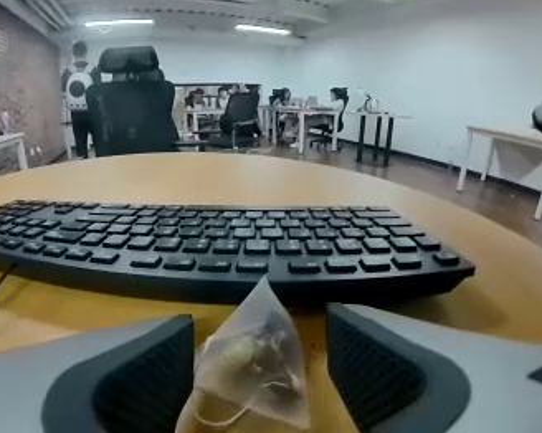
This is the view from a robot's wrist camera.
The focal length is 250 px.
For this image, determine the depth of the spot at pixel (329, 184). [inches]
14.6 inches
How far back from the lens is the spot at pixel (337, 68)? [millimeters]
4322 millimeters
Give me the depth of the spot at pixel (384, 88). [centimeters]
370.1 centimeters
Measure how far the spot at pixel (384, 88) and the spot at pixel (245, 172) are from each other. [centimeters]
434.5 centimeters
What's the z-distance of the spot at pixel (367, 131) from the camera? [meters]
4.126 meters
